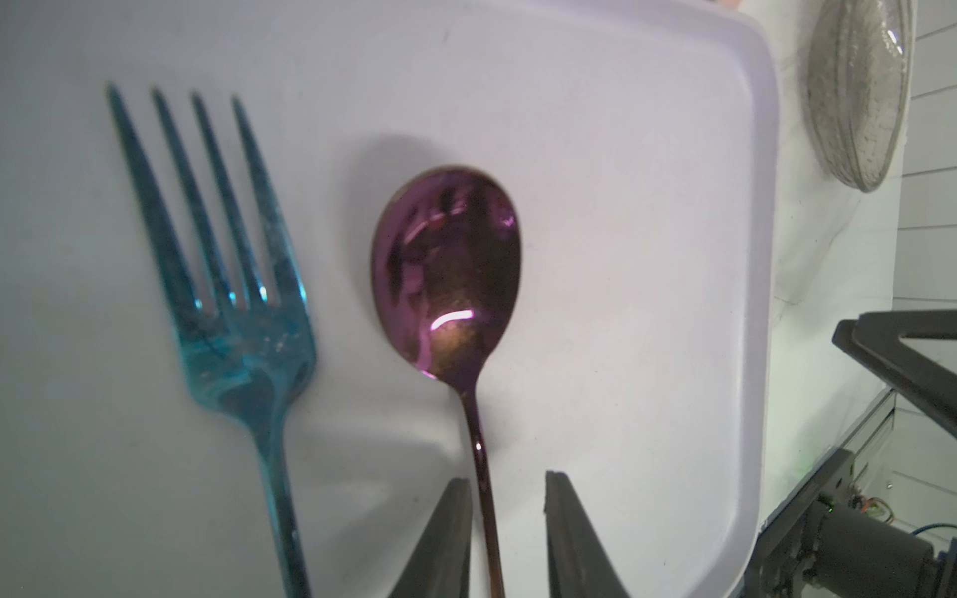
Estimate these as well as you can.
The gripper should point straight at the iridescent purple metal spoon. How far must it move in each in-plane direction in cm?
left by 0.9 cm, then up by 6.3 cm

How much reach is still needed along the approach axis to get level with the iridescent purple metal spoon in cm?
1.1 cm

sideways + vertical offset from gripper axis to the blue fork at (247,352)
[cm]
left by 5.1 cm, then up by 4.6 cm

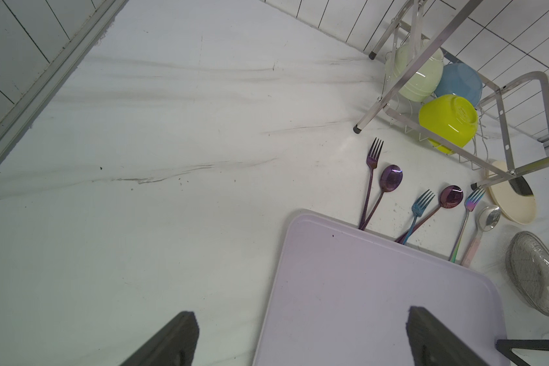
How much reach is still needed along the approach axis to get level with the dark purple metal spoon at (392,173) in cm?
30.9 cm

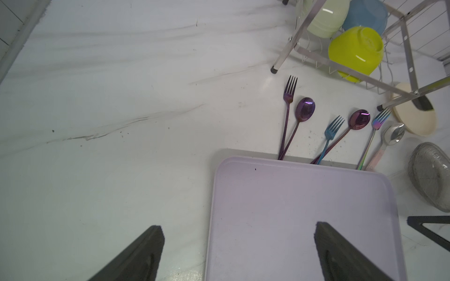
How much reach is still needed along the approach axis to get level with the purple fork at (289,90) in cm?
30.9 cm

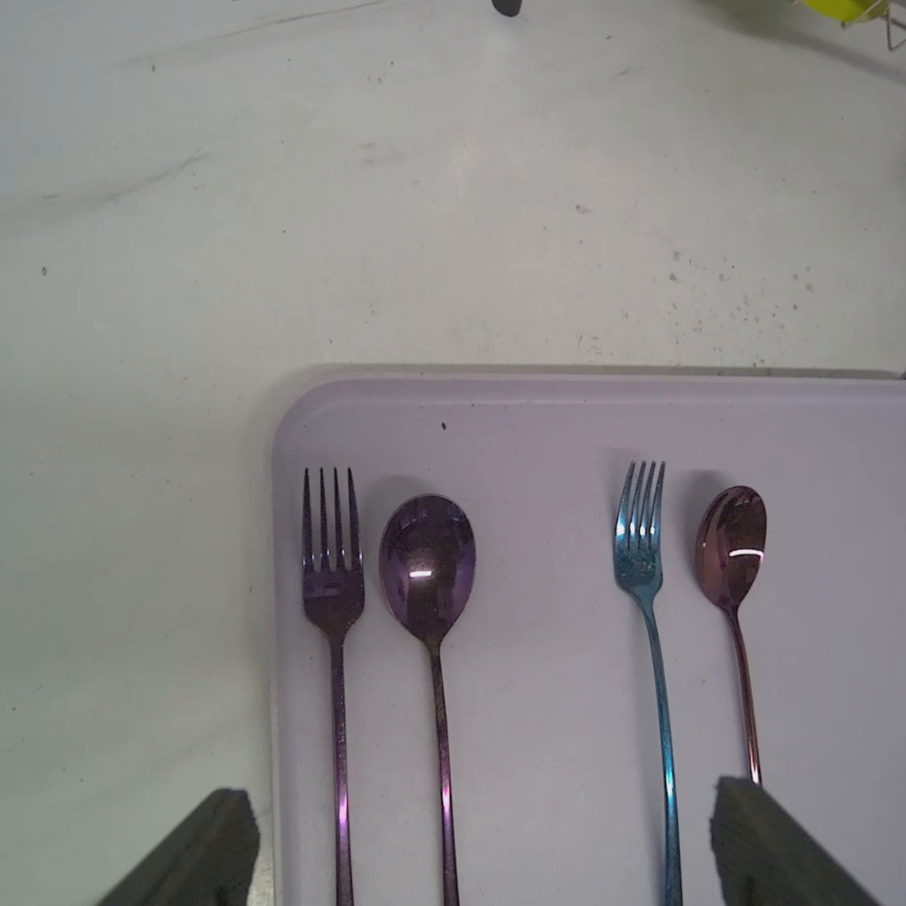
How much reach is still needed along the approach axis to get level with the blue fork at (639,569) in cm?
15.0 cm

